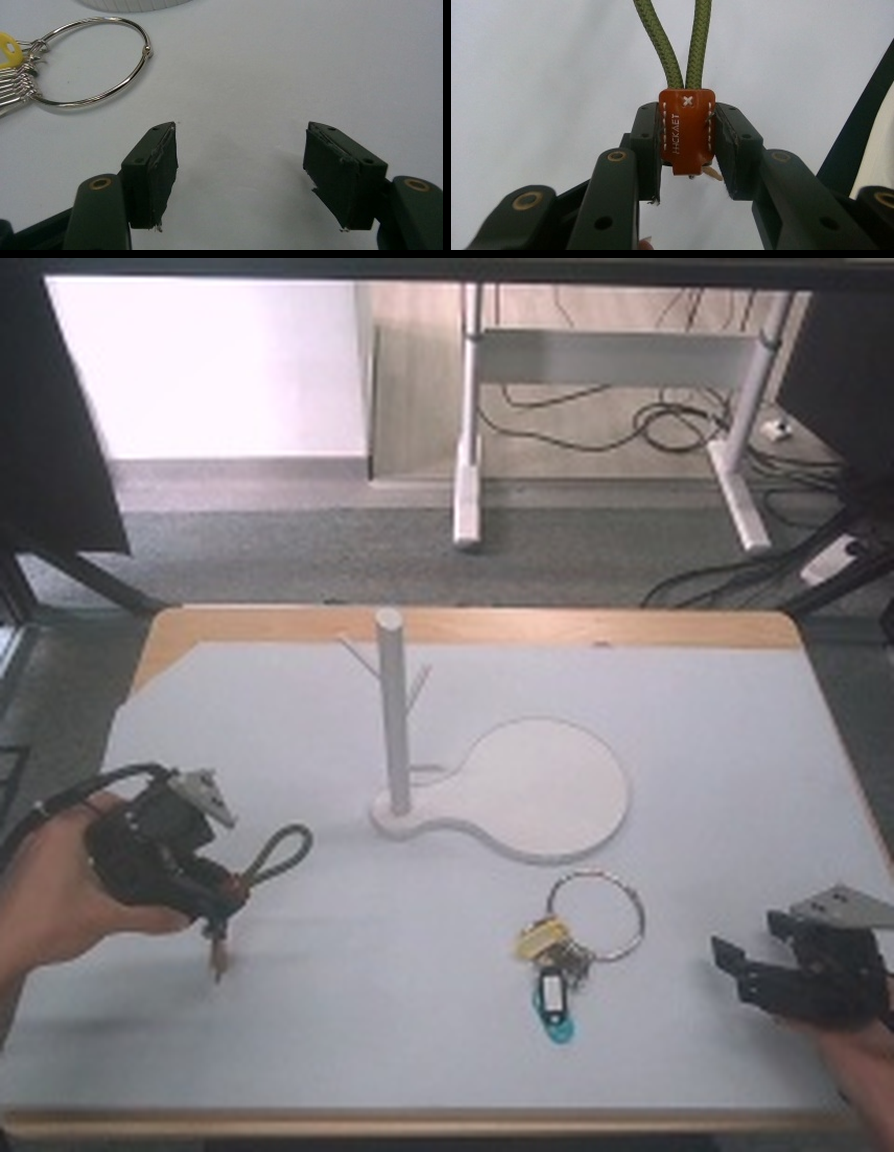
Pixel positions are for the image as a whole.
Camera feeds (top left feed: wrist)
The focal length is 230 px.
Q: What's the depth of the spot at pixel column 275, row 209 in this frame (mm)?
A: That's 107 mm.
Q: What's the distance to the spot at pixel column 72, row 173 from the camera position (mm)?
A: 121 mm or so.
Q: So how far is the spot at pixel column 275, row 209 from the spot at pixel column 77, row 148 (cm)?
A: Just about 11.2 cm.
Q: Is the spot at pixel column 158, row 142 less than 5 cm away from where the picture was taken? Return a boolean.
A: false
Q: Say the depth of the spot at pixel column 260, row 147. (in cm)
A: I'd estimate 12.3 cm.
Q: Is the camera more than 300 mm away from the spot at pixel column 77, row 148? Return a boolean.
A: false
